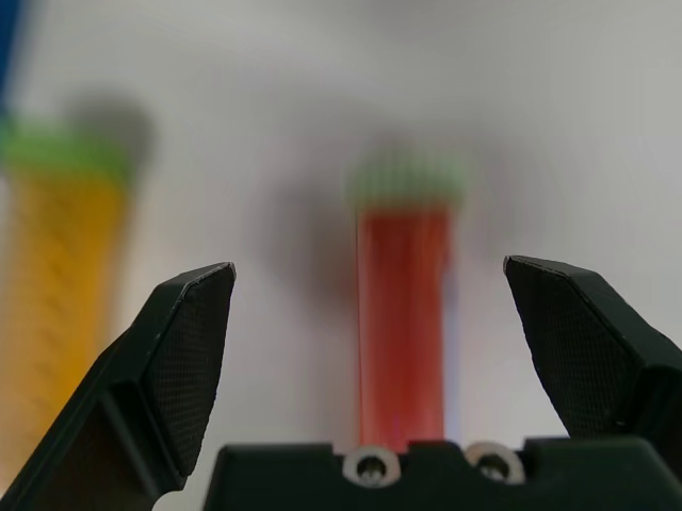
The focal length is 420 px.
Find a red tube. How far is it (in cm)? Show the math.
Location: (404, 320)
Opposite edges: (358, 328), (441, 328)
Size in the image = 441 - 358 = 83 px
Physical size ≈ 2.4 cm
Distance from the camera = focal length × physical size / size in the image = 420 × 2.4 / 83 = 12.1 cm
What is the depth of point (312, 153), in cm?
13.2
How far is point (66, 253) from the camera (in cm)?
11.8
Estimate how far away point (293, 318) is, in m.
0.13
